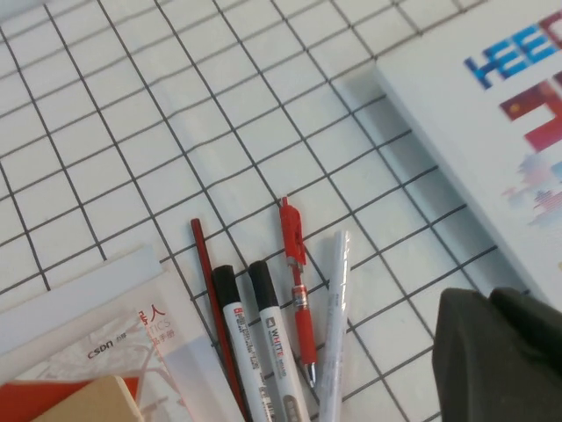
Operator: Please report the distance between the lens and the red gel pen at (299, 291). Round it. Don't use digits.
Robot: thirty-nine centimetres
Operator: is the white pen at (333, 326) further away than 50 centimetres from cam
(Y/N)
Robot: N
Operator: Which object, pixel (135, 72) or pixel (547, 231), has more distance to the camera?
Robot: pixel (135, 72)
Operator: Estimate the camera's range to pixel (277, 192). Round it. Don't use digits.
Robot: forty-four centimetres
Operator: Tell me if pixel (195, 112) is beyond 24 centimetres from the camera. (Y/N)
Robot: Y
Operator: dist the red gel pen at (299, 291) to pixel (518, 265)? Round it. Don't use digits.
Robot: sixteen centimetres
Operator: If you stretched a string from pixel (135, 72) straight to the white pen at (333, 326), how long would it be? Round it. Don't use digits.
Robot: twenty-nine centimetres
